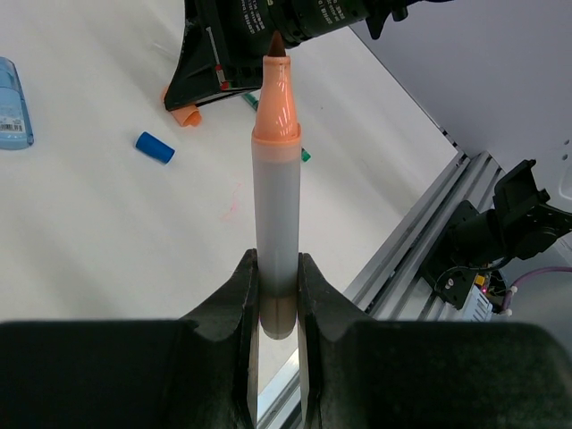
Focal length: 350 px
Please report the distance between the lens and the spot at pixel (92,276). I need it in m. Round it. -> The depth is 0.25 m.
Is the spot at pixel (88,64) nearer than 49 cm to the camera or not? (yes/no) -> yes
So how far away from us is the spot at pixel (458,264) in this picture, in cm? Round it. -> It's 45 cm away.
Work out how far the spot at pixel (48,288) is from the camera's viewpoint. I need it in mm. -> Around 232 mm.
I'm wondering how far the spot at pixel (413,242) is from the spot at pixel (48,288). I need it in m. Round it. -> It comes to 0.40 m.
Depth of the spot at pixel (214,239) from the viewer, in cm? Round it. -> Approximately 31 cm.
